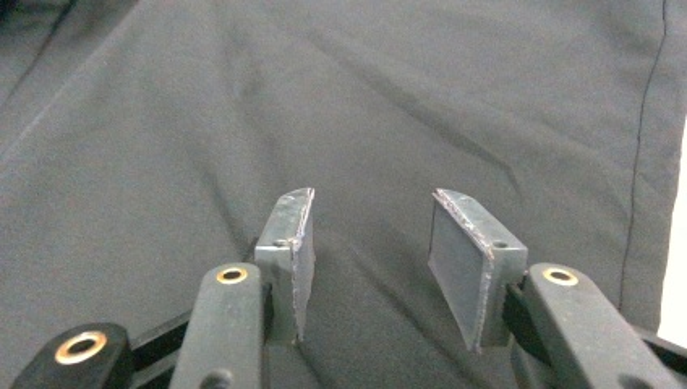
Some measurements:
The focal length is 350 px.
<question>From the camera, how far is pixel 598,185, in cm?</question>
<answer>Somewhere near 15.0 cm.</answer>
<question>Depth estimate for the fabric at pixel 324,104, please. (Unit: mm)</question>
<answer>171 mm or so.</answer>
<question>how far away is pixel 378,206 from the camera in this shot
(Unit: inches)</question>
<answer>I'd say 5.8 in.</answer>
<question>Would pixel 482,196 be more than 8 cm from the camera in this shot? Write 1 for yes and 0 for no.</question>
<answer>1</answer>
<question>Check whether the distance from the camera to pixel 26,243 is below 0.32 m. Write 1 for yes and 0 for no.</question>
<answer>1</answer>
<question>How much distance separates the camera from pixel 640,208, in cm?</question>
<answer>Depth: 14.4 cm.</answer>
